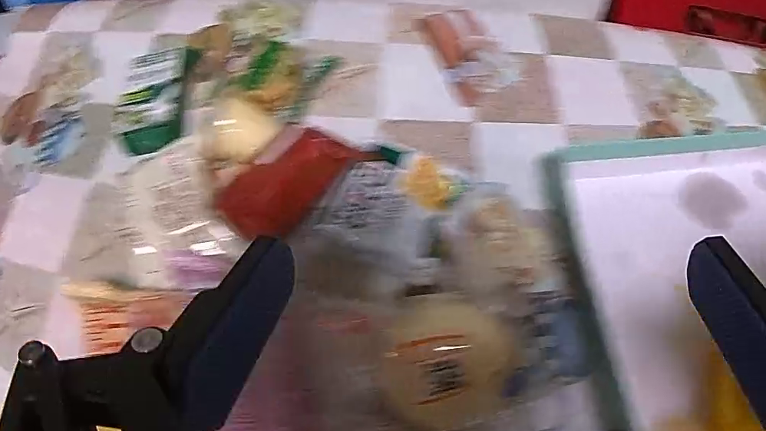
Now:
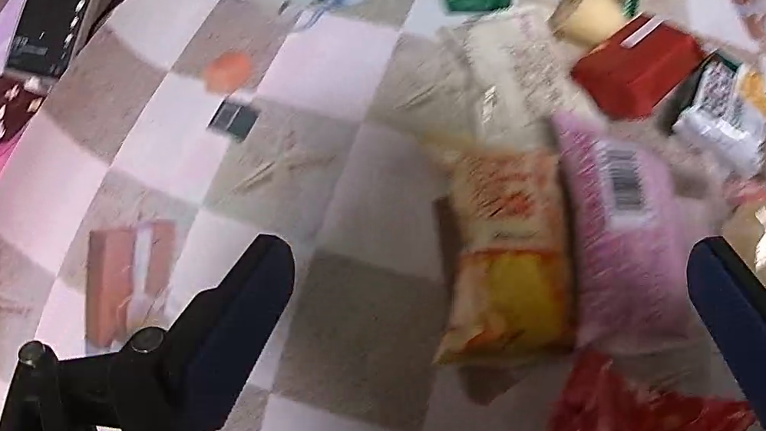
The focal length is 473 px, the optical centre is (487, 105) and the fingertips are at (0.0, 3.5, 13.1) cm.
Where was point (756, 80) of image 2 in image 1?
[429, 166]
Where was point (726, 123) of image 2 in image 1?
[370, 234]
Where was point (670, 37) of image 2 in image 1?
[298, 148]
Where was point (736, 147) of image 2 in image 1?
[390, 258]
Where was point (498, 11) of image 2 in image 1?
[164, 147]
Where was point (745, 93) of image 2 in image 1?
[409, 189]
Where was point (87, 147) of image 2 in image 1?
out of view
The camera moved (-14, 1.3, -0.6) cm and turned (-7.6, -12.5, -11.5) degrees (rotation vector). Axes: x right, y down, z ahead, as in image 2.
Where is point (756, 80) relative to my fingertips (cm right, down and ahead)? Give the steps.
In image 1: (429, 166)
Lens distortion: too large to triangulate
Depth by eye ≈ 25.1 cm
Right of the camera ≈ 16.2 cm
Down from the camera ≈ -1.5 cm
From the fingertips = (right, down, depth) − fingertips = (16.2, -1.5, 25.1) − (0.0, 3.5, 13.1) = (16.2, -5.0, 12.0) cm
Between the fingers? no
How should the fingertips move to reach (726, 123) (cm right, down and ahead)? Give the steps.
In image 1: (370, 234)
Lens distortion: too large to triangulate
Depth by eye ≈ 22.7 cm
Right of the camera ≈ 12.6 cm
Down from the camera ≈ 0.9 cm
From the fingertips = (right, down, depth) − fingertips = (12.6, 0.9, 22.7) − (0.0, 3.5, 13.1) = (12.6, -2.6, 9.6) cm
Between the fingers? no
